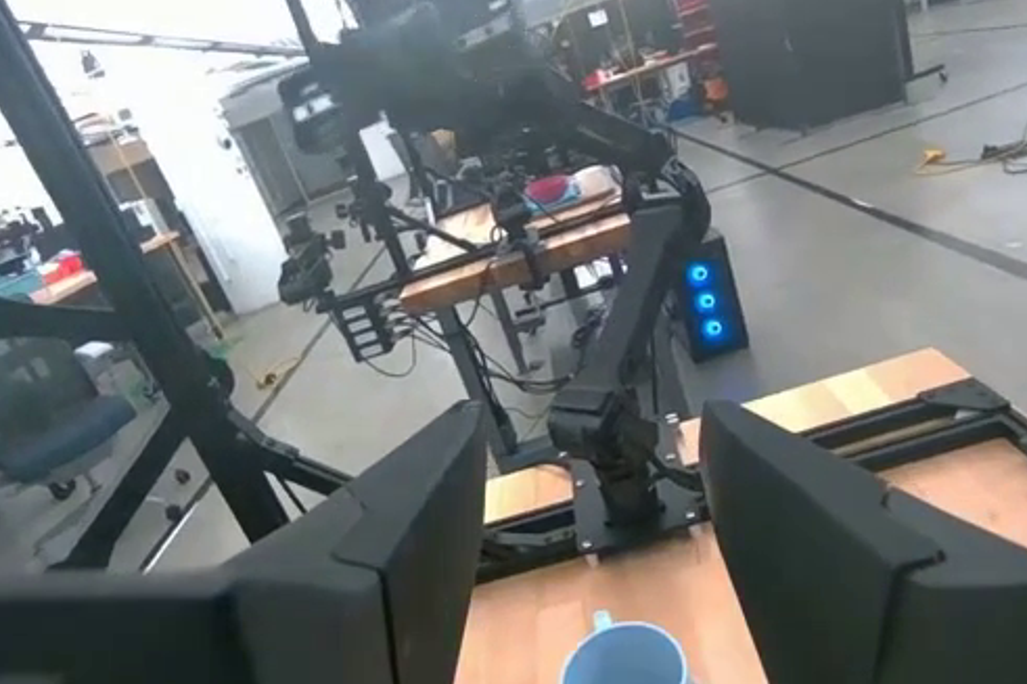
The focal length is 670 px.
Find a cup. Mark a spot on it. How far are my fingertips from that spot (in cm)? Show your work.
Where the fingertips would meet: pixel (605, 434), depth: about 10.9 cm
Cup: pixel (622, 666), depth: about 47.3 cm
Forward = object depth - fingertip depth = 47.3 - 10.9 = 36.4 cm
Right of the fingertips: about 4.7 cm
Down from the fingertips: about 22.7 cm
Distance = sqrt(forward^2 + right^2 + down^2) = sqrt(36.4^2 + 4.7^2 + 22.7^2) = 43.2 cm
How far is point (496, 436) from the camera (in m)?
2.095
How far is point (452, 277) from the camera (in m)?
1.895
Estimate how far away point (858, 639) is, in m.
0.067
